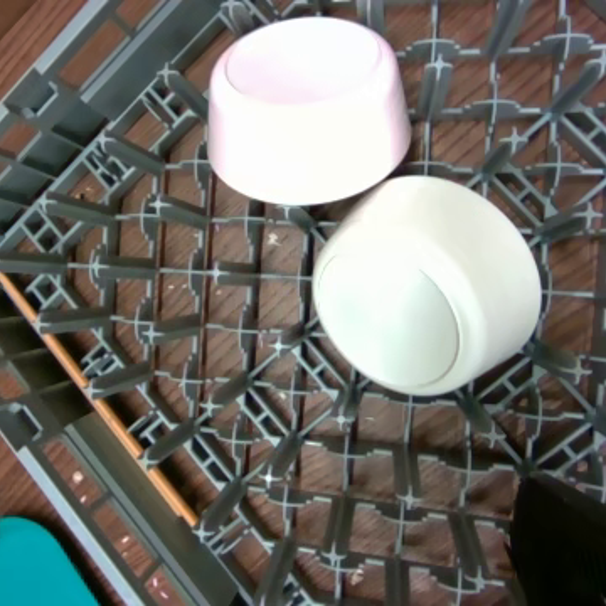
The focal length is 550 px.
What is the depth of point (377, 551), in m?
0.38
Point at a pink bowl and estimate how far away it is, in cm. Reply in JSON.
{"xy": [310, 118], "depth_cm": 26.4}
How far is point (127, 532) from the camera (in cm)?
34.5
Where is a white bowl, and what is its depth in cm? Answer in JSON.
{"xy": [426, 276], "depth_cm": 24.8}
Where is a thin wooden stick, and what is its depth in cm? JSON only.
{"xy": [164, 487], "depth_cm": 38.5}
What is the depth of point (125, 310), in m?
0.41
